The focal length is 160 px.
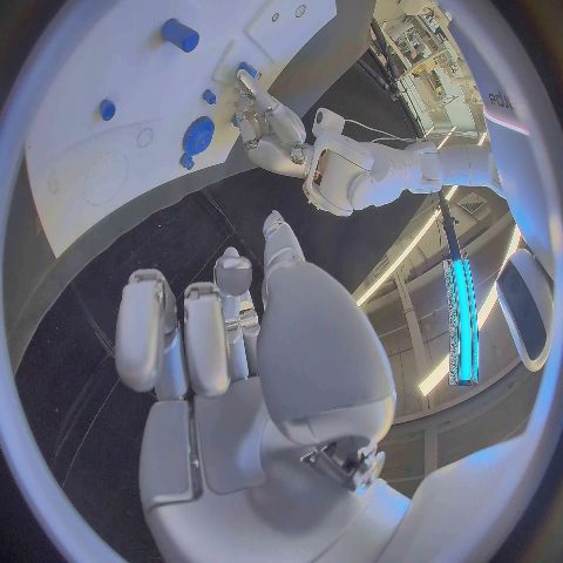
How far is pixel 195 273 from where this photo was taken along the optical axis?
0.750 metres

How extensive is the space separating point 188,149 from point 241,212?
66.7 centimetres

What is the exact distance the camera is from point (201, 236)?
750 mm

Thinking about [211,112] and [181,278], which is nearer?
[211,112]

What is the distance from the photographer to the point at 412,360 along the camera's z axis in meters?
2.018

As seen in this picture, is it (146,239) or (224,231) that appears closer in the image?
(146,239)

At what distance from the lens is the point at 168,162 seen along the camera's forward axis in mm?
194

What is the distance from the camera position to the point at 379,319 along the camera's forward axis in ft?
8.418

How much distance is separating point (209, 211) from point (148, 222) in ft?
1.025

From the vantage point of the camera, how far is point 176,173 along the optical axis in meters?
0.234

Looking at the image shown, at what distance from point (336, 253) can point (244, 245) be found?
2.258 feet

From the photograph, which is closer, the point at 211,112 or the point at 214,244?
the point at 211,112

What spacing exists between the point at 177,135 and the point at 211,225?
64.0 centimetres

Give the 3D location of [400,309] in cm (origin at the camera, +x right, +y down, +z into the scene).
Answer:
(221.2, 39.4, 230.0)

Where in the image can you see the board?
(83, 164)

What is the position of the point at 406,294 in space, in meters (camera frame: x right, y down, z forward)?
(2.135, 0.178, 2.084)

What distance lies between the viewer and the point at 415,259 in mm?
2385

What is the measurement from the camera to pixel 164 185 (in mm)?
233
